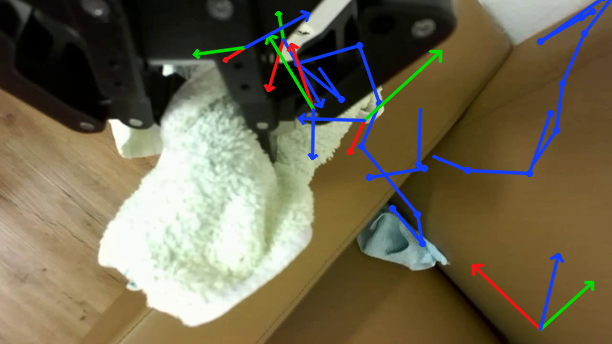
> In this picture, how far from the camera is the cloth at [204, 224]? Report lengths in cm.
12.8 centimeters
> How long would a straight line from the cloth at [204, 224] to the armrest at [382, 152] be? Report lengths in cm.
26.1 centimeters
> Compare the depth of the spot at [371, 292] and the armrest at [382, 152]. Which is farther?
the spot at [371, 292]
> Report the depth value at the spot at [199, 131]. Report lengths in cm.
12.8 centimeters
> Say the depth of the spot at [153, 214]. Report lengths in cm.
12.5 centimeters
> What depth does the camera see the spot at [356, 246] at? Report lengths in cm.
62.7 centimeters
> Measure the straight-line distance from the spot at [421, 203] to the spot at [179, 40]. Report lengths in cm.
48.3 centimeters
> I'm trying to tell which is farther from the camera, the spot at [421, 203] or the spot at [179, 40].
the spot at [421, 203]
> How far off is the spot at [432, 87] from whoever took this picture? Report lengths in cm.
37.9 centimeters
